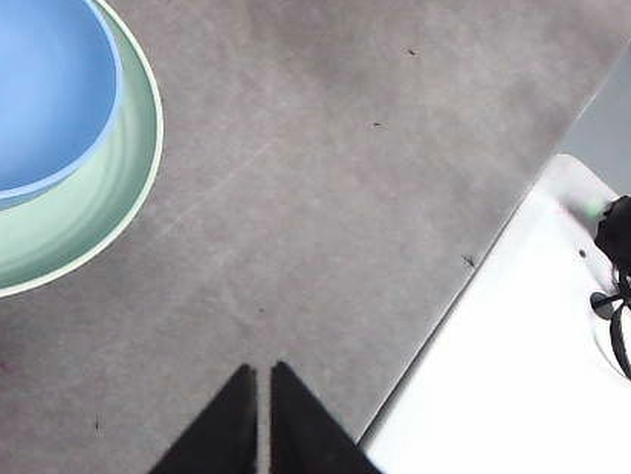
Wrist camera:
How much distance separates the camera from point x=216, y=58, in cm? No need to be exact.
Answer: 41 centimetres
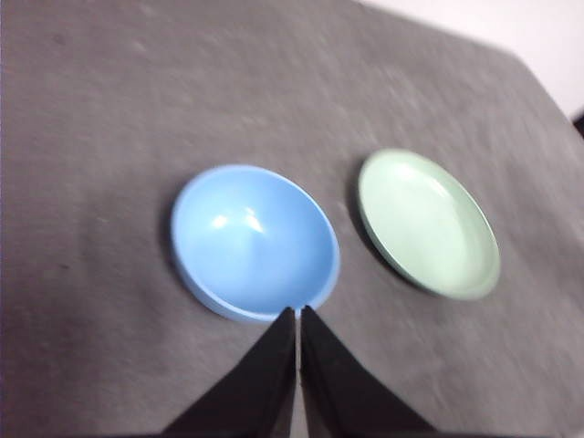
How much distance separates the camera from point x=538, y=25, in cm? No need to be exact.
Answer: 99 centimetres
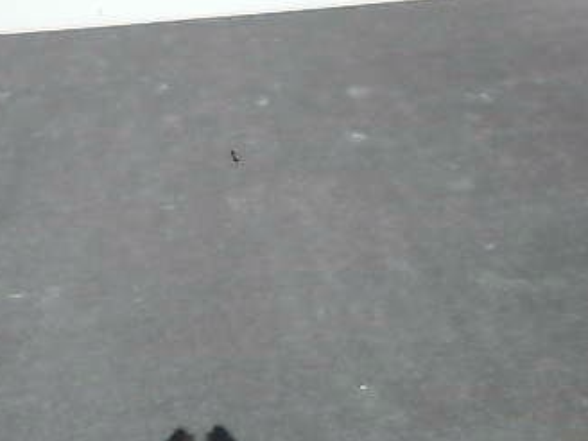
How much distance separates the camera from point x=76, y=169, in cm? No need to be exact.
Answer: 46 centimetres
